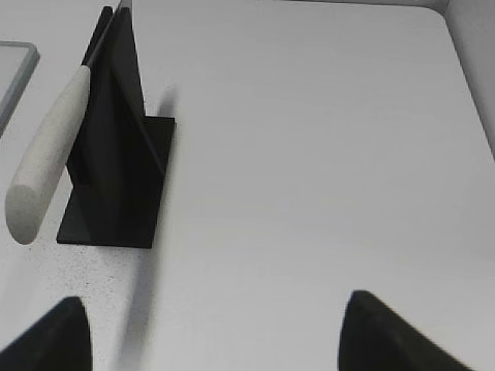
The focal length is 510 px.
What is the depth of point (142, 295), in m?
0.39
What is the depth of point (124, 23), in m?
0.40
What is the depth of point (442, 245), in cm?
41.8
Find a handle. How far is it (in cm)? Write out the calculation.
Pixel: (50, 150)
Edges: (29, 145), (66, 160)
Apparent size = sqrt((66 - 29)**2 + (160 - 145)**2) = 40 px
Real size ~ 2.1 cm
Distance from the camera = focal length * real size / apparent size = 510 * 2.1 / 40 = 26.8 cm
